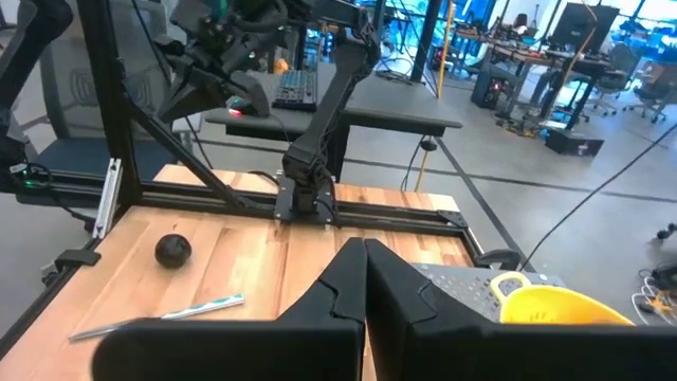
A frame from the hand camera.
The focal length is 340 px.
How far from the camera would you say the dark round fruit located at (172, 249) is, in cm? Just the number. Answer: 57
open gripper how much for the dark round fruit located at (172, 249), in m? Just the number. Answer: 0.05
